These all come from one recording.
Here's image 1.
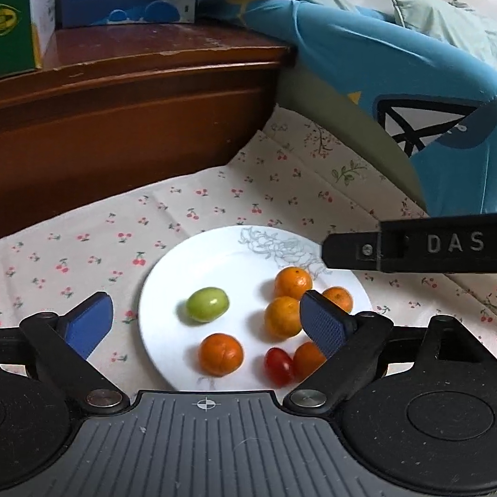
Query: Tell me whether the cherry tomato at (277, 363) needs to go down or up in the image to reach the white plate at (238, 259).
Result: Up
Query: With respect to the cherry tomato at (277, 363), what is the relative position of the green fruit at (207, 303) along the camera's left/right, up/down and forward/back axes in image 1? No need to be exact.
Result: 2 inches to the left / 2 inches up / 1 inch forward
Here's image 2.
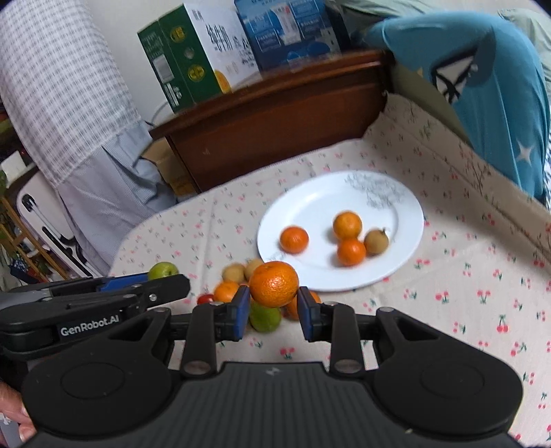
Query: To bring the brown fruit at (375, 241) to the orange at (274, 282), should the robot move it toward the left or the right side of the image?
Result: Left
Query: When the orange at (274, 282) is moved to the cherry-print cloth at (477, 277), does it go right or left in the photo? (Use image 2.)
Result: Right
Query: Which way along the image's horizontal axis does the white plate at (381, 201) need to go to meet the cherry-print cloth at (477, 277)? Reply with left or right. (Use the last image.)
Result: Right
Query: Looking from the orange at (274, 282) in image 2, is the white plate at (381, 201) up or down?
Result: Up
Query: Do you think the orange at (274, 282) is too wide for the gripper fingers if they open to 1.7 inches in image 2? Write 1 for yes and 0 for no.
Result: 0
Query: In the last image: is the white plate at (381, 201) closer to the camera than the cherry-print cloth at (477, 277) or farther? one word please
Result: Farther
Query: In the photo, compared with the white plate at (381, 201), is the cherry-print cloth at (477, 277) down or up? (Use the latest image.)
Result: Down
